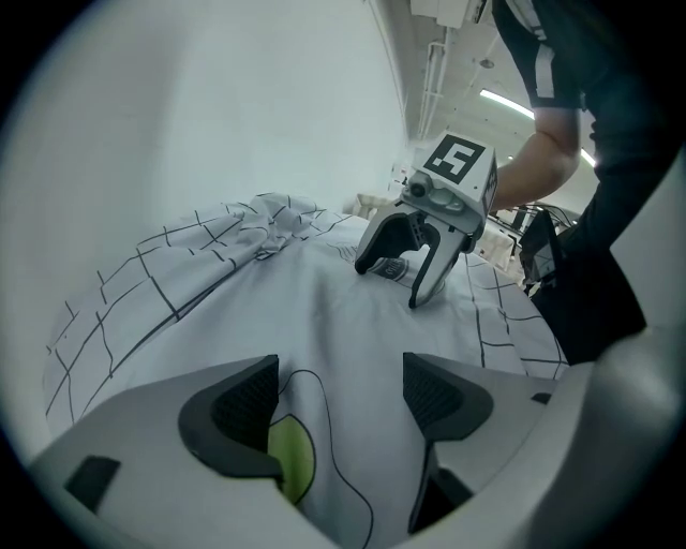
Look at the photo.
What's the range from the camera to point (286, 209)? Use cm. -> Approx. 27.6 centimeters.
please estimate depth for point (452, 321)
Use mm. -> Approx. 161 millimeters.
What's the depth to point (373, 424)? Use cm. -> Approx. 7.6 centimeters.
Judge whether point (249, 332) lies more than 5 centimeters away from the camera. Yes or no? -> Yes.
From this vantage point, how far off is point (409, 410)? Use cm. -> Approx. 8.1 centimeters.
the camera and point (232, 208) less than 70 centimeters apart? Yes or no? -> Yes.
